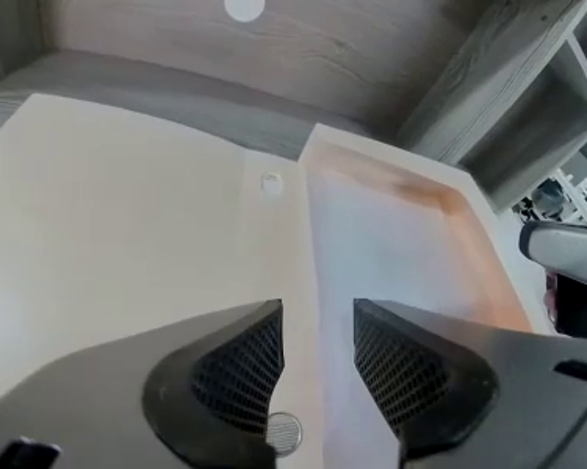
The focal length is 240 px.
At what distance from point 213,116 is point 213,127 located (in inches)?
0.81

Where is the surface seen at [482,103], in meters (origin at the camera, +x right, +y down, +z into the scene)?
(0.228, -0.148, 0.201)

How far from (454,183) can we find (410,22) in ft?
0.728

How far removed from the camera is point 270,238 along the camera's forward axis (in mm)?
200

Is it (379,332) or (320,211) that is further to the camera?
(320,211)

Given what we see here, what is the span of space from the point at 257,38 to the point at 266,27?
0.062 feet

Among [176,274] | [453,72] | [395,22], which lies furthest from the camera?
[453,72]

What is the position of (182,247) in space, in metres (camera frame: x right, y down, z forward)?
(-0.081, 0.012, 0.171)

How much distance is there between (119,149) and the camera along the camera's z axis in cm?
17.3

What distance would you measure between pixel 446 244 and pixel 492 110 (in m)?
0.175

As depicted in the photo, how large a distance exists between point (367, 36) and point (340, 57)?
46 millimetres

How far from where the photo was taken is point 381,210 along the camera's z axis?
0.860 feet

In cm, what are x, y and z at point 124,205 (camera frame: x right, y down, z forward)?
(-12.9, -1.7, 16.2)

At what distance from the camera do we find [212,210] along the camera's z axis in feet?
0.625

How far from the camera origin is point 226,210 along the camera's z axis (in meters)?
0.195

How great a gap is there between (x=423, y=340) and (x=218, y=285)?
0.139 metres

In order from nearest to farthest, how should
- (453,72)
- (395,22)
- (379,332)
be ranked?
1. (379,332)
2. (395,22)
3. (453,72)

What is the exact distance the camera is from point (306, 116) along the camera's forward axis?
0.307m

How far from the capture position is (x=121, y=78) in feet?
0.729

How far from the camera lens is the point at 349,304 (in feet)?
0.658

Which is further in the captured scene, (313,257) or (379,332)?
(313,257)

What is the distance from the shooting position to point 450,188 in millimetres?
235

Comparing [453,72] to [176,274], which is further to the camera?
[453,72]
